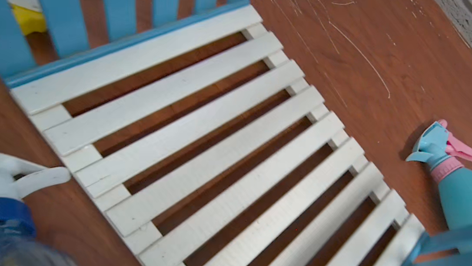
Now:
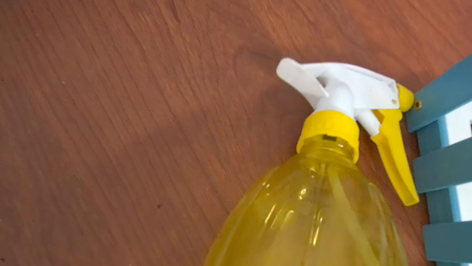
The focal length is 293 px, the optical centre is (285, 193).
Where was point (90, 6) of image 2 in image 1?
out of view
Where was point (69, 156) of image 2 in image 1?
out of view
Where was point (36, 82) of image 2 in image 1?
out of view
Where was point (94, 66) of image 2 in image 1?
out of view
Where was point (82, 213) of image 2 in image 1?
out of view
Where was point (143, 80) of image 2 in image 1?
out of view
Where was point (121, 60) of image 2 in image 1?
out of view
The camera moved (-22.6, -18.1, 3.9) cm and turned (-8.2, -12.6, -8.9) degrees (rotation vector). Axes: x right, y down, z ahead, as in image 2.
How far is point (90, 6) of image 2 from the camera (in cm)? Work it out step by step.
In image 1: out of view, so can't triangulate
Depth by eye: about 16.9 cm
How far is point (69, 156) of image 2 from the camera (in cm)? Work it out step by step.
In image 1: out of view, so can't triangulate
Depth by eye: about 15.5 cm
